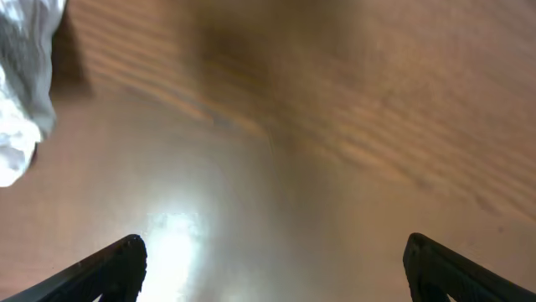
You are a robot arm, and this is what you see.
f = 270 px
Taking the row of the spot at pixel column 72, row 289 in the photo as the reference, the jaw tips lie above it.
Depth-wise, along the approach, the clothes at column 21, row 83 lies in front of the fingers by 4.7 inches.
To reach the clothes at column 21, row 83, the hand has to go left.
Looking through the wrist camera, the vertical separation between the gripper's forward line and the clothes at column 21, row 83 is 1.3 inches up.
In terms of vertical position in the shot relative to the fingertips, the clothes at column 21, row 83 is further up.
